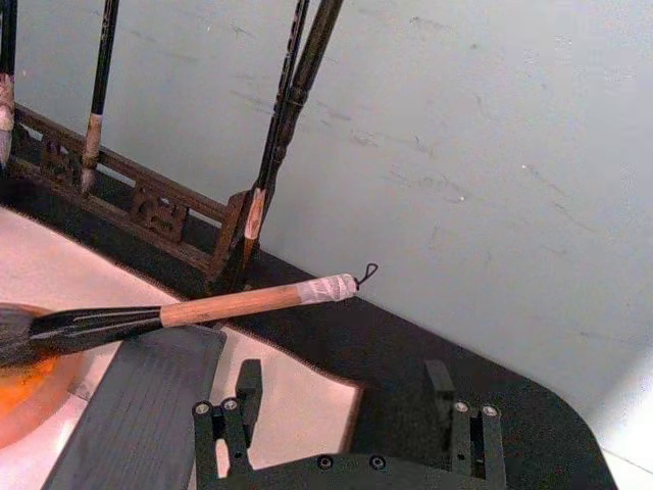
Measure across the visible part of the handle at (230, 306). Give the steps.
Physical size ≈ 11.5 cm
Opposite edges: (160, 319), (355, 284)
Apparent size = √((355 - 160)² + (319 - 284)²) = 198 px
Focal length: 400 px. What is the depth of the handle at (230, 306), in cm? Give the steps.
Distance = focal length × physical size / apparent size = 400 × 11.5 / 198 = 23.2 cm
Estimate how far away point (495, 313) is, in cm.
44.3
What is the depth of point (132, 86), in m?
0.468
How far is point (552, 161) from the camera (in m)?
0.375
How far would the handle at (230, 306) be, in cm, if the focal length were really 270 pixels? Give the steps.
Distance = focal length × physical size / apparent size = 270 × 11.5 / 198 = 15.7 cm
